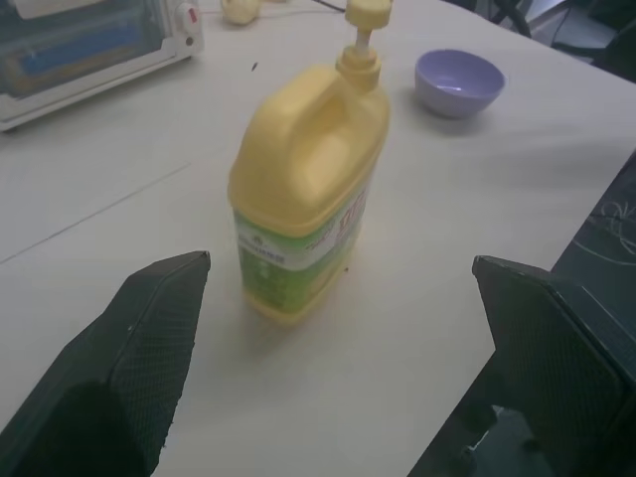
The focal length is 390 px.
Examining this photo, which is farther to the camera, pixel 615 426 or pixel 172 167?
pixel 172 167

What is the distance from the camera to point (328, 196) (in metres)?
0.197

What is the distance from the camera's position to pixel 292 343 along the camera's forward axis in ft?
0.982

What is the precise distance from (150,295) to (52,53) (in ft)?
1.582

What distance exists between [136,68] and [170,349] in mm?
532

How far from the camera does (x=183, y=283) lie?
8.2 cm

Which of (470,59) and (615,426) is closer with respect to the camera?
(615,426)

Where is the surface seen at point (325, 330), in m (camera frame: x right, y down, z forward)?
(0.007, 0.072, 0.309)

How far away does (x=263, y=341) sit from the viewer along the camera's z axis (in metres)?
0.297

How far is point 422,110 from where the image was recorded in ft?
1.663

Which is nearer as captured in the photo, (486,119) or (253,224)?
(253,224)

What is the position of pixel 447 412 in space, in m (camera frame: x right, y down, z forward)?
(0.097, 0.129, 0.288)

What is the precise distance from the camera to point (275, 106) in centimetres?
18.0

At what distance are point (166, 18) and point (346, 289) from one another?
42.1 cm

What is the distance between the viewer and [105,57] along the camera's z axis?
1.527ft

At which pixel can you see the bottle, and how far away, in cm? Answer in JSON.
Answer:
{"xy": [308, 190], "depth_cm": 19.1}

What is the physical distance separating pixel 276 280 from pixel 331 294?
0.091 m

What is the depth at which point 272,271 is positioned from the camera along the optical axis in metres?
0.241
